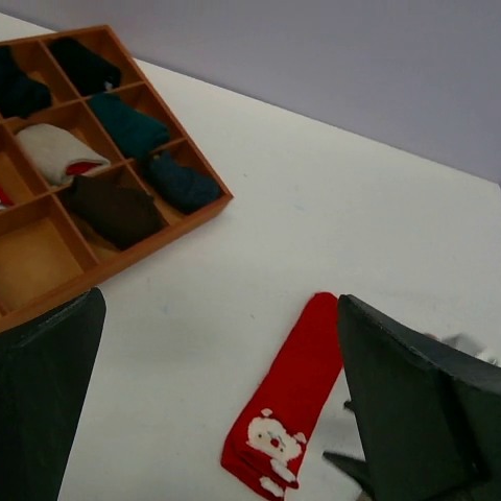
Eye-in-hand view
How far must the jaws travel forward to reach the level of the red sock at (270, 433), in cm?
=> 4.4
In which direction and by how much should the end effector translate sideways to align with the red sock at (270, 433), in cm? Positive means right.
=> +4.2
